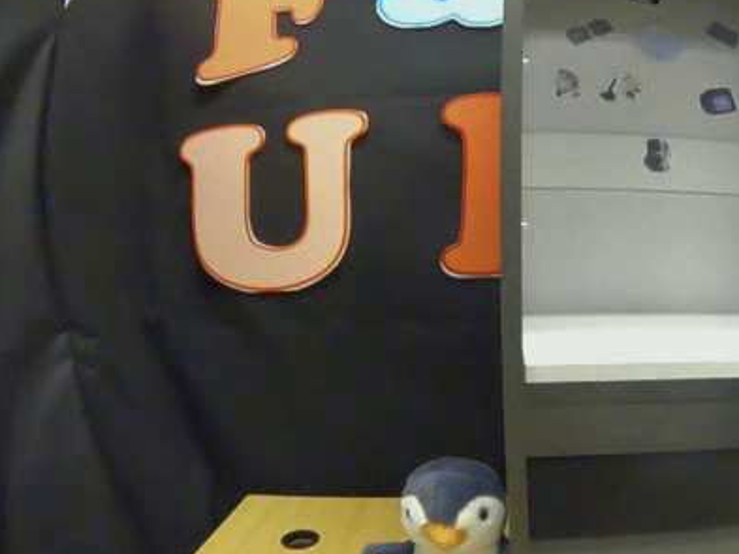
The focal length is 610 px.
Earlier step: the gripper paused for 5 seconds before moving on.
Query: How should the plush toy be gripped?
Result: Grip it gently around the body, since it is soft and squashes easily.
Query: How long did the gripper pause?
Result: It paused for 5 seconds.
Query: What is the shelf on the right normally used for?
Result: It is normally used for holding or storing things.
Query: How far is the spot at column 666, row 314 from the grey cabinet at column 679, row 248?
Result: 9.3 centimeters.
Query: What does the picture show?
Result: A plush penguin sits beside a yellow wooden surface with a round dark hole, in front of a black backdrop with colourful cut-out letters and next to a grey shelving unit.
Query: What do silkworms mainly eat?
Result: Mulberry leaves
